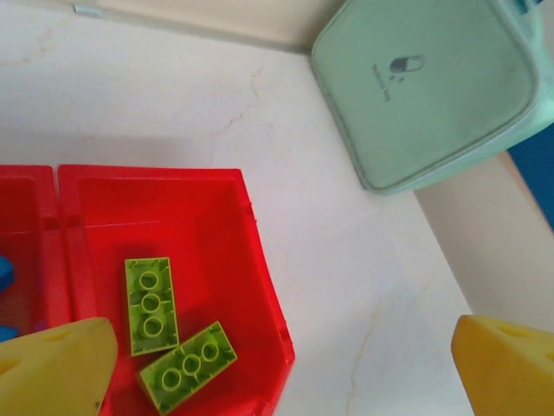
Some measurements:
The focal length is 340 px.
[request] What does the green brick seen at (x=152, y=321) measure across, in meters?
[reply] The green brick seen at (x=152, y=321): about 0.030 m.
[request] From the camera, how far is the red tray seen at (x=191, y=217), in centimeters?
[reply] Roughly 28.9 cm from the viewpoint.
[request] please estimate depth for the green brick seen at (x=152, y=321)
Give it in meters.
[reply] The depth is 0.236 m.
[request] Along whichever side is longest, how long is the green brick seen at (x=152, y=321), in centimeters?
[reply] Probably 6.4 cm.
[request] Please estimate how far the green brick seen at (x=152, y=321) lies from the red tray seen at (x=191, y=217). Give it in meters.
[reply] About 0.090 m.
